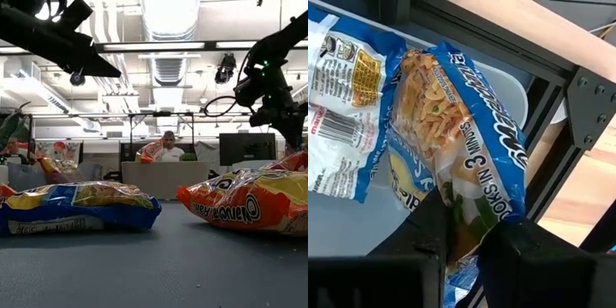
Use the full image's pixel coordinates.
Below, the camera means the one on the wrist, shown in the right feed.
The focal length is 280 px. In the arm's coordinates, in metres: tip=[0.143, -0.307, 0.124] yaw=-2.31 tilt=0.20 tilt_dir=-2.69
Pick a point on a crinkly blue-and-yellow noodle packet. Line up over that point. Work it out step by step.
Crinkly blue-and-yellow noodle packet: pixel (457, 145)
Where the gripper would land: (423, 109)
Gap right in the image ≈ -0.005 m (measured in the arm's xy plane; from this camera angle, the point appears right of the landing spot)
Gap up in the image ≈ 0.024 m (measured in the arm's xy plane; from this camera angle, the point appears below the landing spot)
Image right, in the arm's axes = (cos(yaw), sin(yaw)) = (cos(-2.31), sin(-2.31)) = (-0.674, -0.739)
Image up, in the arm's axes = (-sin(yaw), cos(yaw)) = (0.739, -0.674)
Move = gap right × image right + gap up × image up = -0.005 × (-0.674, -0.739) + 0.024 × (0.739, -0.674) = (0.021, -0.012) m
Target = tip + move = (0.143, -0.307) + (0.021, -0.012) = (0.164, -0.319) m
Distance to move = √(0.021² + (-0.012)²) = 0.024 m
Already lined up (within 0.02 m)? 0.024 ≥ 0.02, so no
